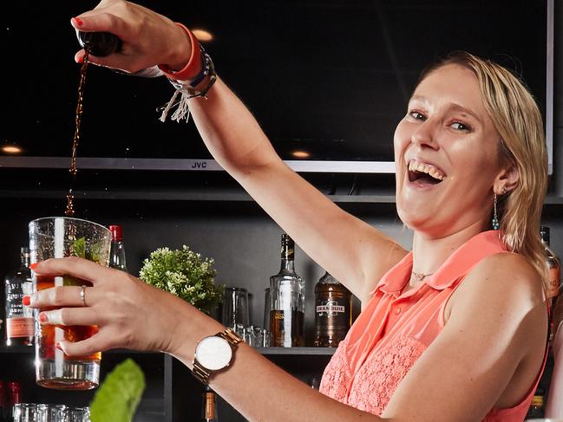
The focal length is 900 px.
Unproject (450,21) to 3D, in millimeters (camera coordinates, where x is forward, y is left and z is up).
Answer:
(2529, -477, 536)

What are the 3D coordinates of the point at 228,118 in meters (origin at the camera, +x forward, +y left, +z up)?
(1.38, 0.08, 0.14)

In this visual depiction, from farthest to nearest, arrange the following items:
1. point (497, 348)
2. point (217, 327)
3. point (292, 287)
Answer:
1. point (292, 287)
2. point (497, 348)
3. point (217, 327)

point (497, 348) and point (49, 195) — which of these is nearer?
point (497, 348)

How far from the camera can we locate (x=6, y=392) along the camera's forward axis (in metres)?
2.42

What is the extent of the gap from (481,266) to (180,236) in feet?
5.28

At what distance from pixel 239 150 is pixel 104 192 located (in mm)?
1090

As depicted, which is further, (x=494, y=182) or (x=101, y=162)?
(x=101, y=162)

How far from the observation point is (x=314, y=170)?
2.47m

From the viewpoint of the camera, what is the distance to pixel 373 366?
4.07ft

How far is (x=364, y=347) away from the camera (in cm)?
132

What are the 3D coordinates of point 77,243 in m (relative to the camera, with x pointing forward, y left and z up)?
(0.82, 0.19, -0.03)

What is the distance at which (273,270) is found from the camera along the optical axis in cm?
260

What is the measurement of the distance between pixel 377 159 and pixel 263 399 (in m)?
1.66

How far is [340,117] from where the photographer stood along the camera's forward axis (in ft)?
8.29

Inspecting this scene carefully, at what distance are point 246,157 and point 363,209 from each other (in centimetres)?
113

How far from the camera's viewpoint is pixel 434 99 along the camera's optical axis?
1.37 m

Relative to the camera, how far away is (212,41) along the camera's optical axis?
256 centimetres

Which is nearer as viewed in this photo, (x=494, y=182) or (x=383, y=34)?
(x=494, y=182)

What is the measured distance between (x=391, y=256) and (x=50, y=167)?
52.9 inches

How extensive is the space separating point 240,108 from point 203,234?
50.8 inches

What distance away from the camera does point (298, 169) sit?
8.09ft

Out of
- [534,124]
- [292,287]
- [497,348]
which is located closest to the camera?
[497,348]
